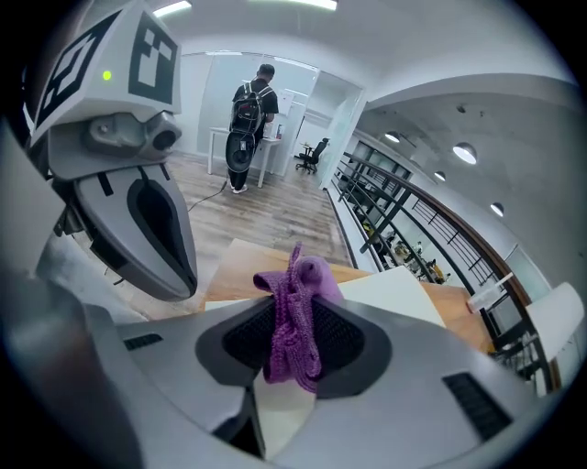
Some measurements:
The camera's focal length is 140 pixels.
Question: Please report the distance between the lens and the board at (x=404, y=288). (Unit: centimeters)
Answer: 18.8

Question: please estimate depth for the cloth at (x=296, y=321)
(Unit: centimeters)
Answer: 8.8

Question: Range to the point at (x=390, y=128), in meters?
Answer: 3.602

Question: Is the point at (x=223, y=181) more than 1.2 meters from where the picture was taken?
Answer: yep

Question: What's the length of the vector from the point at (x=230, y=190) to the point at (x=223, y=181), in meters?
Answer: 0.322

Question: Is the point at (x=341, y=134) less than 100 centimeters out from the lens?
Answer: nope

